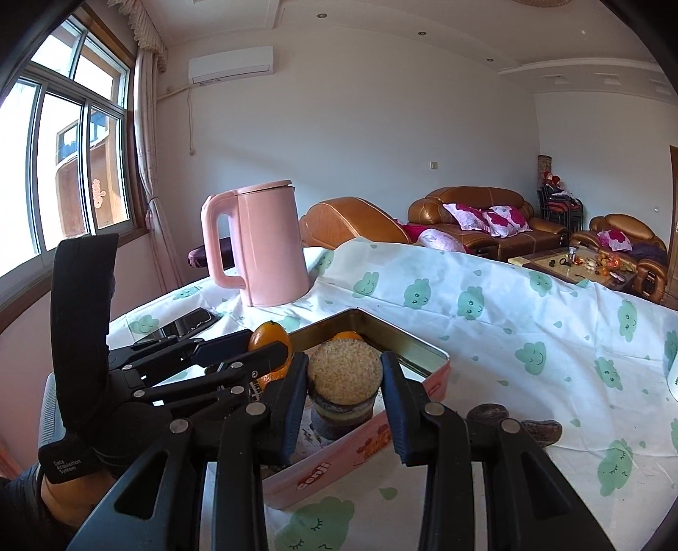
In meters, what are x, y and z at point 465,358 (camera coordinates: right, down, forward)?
(0.146, 0.079, 0.277)

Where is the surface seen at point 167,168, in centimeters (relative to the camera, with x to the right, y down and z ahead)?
(-161.5, -114.0, 179.5)

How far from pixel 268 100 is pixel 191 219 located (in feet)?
4.40

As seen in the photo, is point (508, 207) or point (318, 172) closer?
point (318, 172)

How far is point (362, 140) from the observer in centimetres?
231.4

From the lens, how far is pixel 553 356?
0.24m

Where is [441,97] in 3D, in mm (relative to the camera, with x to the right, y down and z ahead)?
(1201, -2360, 2335)

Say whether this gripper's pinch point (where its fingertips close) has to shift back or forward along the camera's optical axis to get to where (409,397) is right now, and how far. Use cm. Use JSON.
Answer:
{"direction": "back", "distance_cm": 4.7}

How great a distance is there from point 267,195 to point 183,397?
0.36m

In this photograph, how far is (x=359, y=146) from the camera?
233.0cm

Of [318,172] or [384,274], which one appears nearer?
[384,274]

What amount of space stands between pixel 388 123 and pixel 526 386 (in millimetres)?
2839

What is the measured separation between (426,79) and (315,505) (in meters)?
3.53

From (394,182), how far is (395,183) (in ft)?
0.05

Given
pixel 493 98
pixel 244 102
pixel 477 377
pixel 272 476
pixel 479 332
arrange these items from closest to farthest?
pixel 272 476
pixel 477 377
pixel 479 332
pixel 244 102
pixel 493 98

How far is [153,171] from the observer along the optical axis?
1.50 metres

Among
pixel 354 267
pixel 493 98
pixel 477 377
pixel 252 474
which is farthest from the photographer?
pixel 493 98

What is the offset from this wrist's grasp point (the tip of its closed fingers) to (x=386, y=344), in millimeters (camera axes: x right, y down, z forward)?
(51, 26, 172)

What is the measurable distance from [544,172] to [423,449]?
4.85 metres

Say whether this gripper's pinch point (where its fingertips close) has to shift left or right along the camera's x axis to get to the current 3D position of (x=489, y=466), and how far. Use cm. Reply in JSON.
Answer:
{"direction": "right", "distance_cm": 4.2}

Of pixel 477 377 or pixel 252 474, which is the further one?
pixel 477 377

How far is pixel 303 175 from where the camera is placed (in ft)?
7.47

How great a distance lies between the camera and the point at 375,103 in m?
2.19

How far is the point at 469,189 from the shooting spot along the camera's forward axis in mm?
2652

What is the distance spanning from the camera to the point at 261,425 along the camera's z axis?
0.07 m

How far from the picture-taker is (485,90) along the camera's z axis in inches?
95.30

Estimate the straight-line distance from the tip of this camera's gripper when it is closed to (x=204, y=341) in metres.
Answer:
0.11
